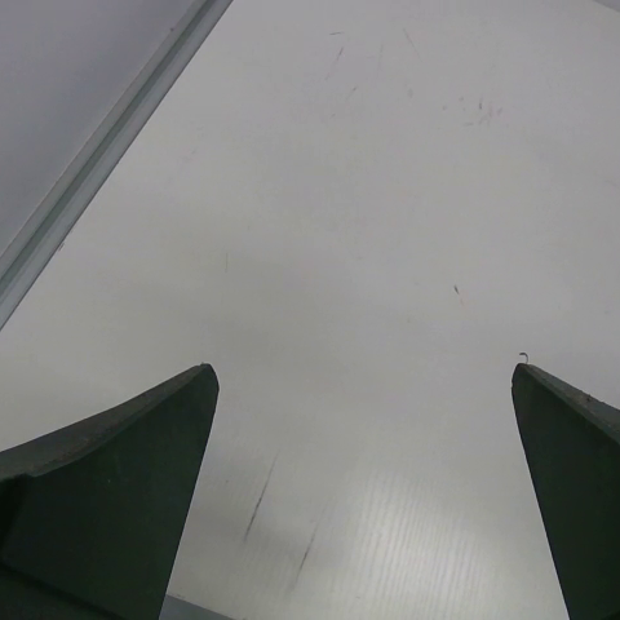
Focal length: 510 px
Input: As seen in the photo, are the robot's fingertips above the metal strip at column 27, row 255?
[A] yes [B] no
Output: [B] no
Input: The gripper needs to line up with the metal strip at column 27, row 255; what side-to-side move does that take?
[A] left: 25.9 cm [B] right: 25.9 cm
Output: [A] left: 25.9 cm
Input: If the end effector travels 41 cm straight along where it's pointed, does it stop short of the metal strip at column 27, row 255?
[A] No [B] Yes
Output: [A] No
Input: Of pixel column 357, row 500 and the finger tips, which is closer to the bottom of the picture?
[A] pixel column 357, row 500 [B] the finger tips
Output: [A] pixel column 357, row 500
